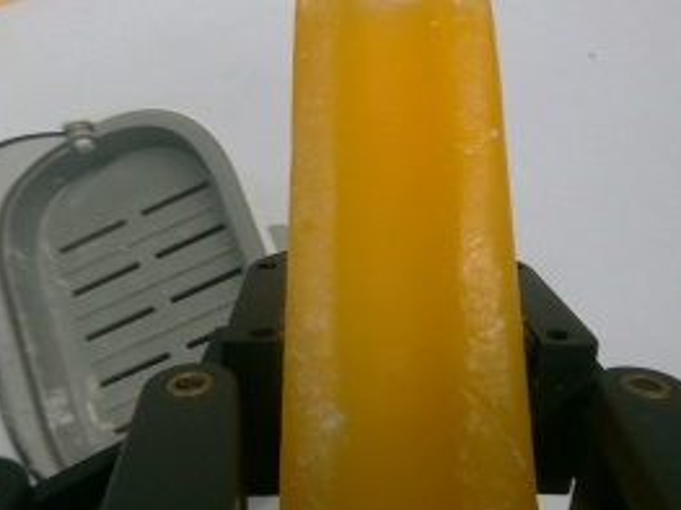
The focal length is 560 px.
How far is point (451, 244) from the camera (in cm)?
7.6
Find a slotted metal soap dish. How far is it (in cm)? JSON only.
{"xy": [107, 231], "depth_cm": 19.0}
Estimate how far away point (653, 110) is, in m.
0.27
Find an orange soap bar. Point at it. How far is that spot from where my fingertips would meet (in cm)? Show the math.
Where the fingertips would meet: pixel (374, 286), depth ≈ 10.8 cm
Orange soap bar: pixel (407, 480), depth ≈ 6.9 cm
Forward = object depth − fingertip depth = 6.9 − 10.8 = -3.9 cm
Right of the fingertips ≈ 0.2 cm
Down from the fingertips ≈ 2.5 cm
Total distance = √(forward² + right² + down²) = √((-3.9)² + 0.2² + 2.5²) = 4.6 cm
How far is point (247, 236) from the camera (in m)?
0.17
